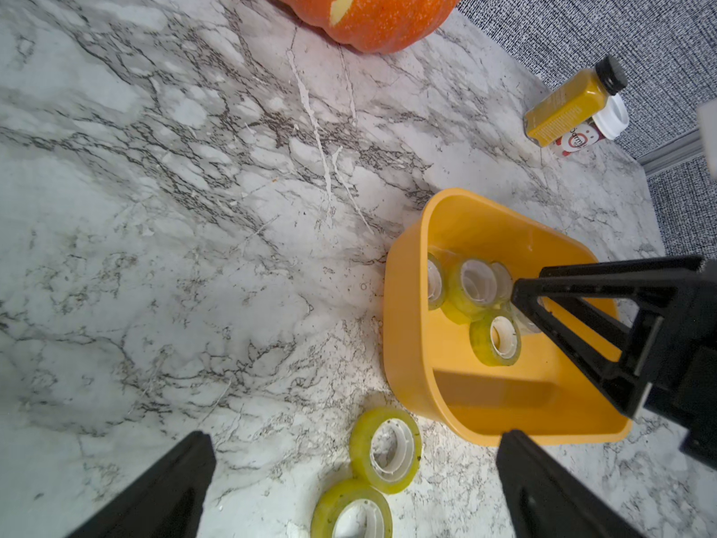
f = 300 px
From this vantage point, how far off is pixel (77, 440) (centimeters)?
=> 13.4 cm
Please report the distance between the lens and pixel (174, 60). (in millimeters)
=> 203 mm
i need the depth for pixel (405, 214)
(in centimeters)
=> 27.3 cm
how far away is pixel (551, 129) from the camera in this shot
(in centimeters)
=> 40.4 cm
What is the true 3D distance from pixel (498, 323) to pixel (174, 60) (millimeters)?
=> 318 mm
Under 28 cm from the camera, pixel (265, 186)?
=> yes
